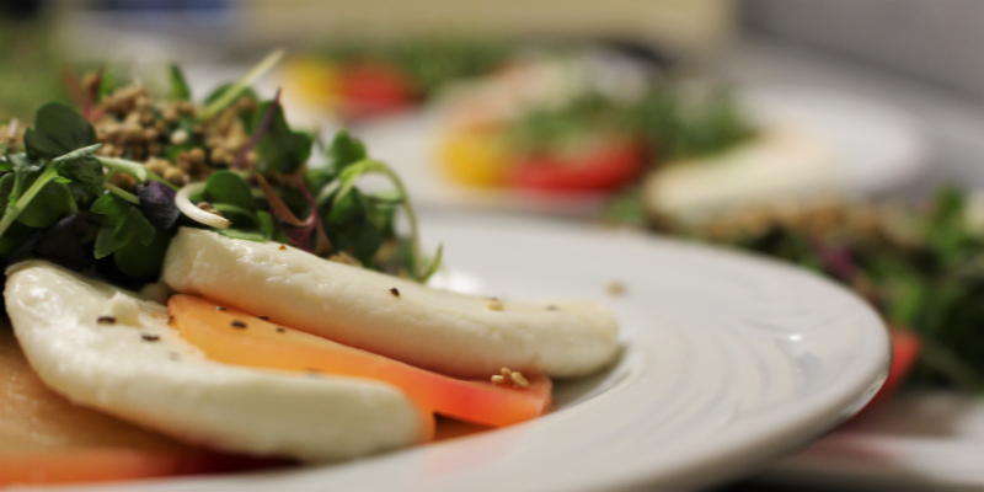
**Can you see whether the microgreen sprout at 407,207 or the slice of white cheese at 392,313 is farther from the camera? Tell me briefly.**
The microgreen sprout, I'd say.

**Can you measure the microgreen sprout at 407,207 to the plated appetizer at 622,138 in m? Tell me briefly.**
Roughly 0.270 meters in a straight line.

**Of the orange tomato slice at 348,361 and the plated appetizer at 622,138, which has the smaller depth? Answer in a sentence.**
That would be the orange tomato slice.

